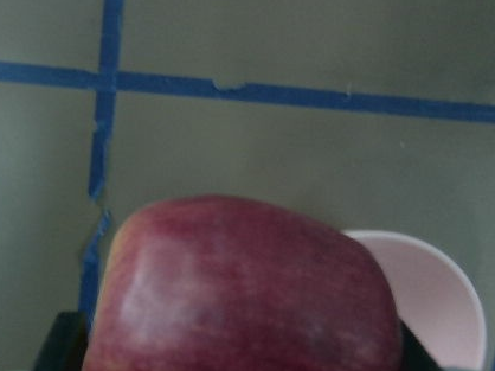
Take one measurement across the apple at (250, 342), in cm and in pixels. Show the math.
Real span ≈ 7.1 cm
Opposite edges: (89, 342), (403, 342)
Span in the image = 403 - 89 = 314 px
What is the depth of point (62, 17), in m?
0.27
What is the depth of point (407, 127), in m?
0.30
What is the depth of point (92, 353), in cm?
12.2
